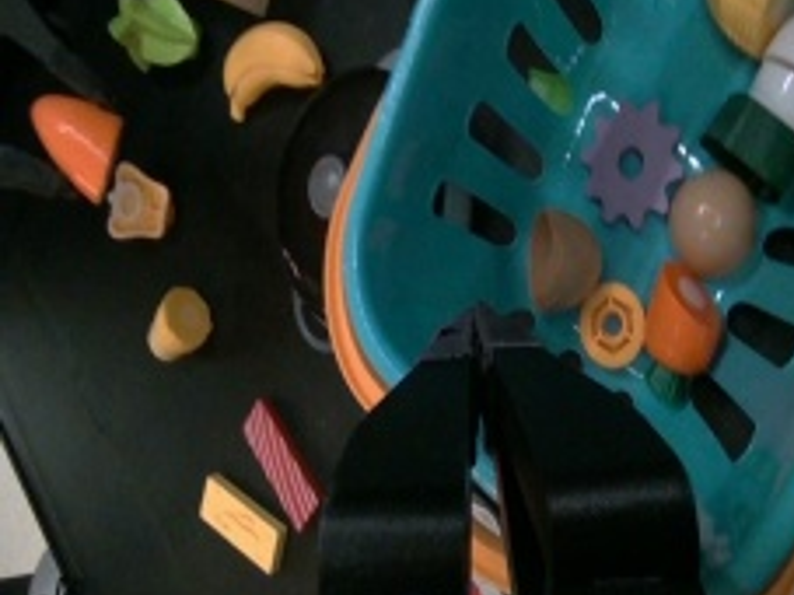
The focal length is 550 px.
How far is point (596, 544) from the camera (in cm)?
7.1
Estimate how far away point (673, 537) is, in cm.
7.1
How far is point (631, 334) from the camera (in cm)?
28.0
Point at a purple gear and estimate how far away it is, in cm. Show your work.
Position in the image: (638, 187)
Edges: (593, 168), (677, 159)
Span in pixels = √((677 − 593)² + (168 − 159)²) = 84 px
Real span ≈ 4.3 cm
Depth = focal length × real span / span in pixels = 550 × 4.3 / 84 = 28.2 cm
